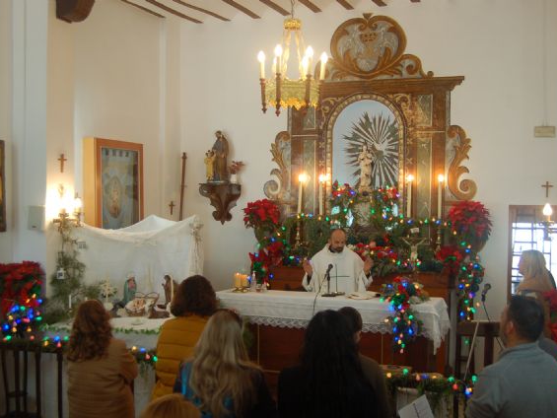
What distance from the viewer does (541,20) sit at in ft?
32.2

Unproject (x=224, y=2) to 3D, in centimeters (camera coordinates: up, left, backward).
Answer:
(328, 86, -1110)

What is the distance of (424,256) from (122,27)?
18.5 feet

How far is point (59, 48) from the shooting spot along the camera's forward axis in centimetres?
816

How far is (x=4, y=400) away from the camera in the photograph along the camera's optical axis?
25.7ft

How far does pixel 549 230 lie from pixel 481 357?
7.08 feet

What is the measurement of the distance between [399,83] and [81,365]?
7.21 m

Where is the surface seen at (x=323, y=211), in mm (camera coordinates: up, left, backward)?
(-39, -714, -11003)

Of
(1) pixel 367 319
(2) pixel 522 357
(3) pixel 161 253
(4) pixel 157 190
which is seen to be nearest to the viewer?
(2) pixel 522 357

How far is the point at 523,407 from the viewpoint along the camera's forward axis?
3521 millimetres

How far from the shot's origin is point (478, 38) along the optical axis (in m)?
10.1

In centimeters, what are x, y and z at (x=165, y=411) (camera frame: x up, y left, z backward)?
(-81, 45, -278)

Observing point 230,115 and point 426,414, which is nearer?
point 426,414

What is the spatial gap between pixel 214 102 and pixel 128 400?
7.49 metres

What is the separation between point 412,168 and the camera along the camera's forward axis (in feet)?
34.7

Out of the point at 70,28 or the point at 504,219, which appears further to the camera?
the point at 504,219

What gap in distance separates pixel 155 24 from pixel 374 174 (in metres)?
4.34

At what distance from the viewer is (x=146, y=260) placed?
8.90 metres

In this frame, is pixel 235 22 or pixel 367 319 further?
pixel 235 22

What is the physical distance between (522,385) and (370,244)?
6311mm

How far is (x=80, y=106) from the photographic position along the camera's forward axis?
9658 millimetres

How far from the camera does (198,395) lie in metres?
3.65

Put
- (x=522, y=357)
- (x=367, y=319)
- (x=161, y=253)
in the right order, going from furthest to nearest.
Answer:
(x=161, y=253), (x=367, y=319), (x=522, y=357)
